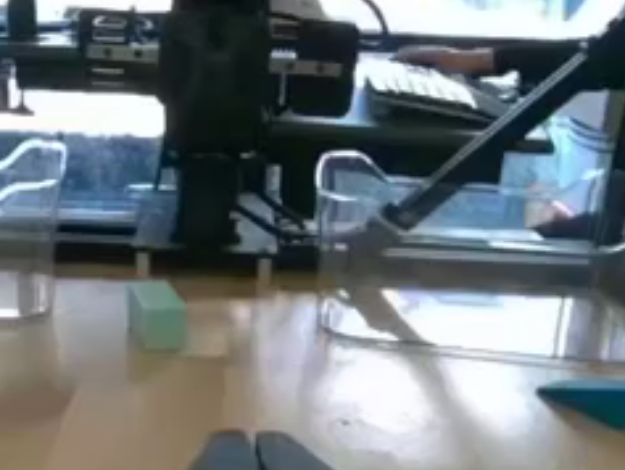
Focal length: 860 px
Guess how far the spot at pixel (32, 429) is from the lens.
18.3 inches.
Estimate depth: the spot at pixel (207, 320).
25.6 inches.
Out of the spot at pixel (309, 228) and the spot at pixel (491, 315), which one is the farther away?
The spot at pixel (309, 228).
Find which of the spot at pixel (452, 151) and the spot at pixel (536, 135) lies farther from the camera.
The spot at pixel (452, 151).
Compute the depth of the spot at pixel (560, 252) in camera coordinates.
25.1 inches.
